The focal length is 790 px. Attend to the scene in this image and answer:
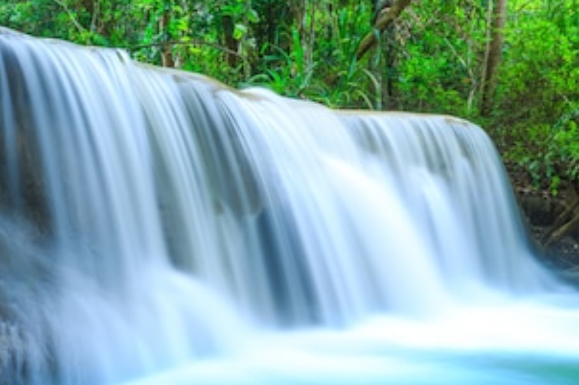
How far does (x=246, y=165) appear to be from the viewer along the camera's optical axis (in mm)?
6947

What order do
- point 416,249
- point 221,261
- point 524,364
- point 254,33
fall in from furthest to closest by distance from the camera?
point 254,33 → point 416,249 → point 221,261 → point 524,364

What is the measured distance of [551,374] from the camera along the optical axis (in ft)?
16.3

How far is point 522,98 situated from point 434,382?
909 cm

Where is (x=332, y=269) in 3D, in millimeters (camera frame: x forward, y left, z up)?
(7230, -399, -704)

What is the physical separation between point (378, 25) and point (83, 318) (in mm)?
8363

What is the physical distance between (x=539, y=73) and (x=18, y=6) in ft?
27.3

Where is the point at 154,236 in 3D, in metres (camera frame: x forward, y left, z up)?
(5.93, 0.98, -0.33)

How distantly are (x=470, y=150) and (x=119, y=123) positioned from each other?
217 inches

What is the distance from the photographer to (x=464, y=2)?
1390 cm

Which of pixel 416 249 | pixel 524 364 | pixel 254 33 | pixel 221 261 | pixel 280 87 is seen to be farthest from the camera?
pixel 254 33

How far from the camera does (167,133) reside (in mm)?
6418

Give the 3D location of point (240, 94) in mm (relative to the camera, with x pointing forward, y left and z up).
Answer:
(7671, 447, 911)

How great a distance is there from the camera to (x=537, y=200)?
36.6ft

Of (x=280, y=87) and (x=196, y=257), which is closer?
(x=196, y=257)

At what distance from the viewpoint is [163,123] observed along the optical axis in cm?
644

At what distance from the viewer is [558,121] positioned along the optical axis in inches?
451

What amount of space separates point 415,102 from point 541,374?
32.9ft

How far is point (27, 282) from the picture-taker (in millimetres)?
4797

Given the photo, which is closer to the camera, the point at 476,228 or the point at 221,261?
the point at 221,261

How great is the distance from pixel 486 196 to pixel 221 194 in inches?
184

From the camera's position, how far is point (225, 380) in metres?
4.78

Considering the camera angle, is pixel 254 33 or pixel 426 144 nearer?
pixel 426 144
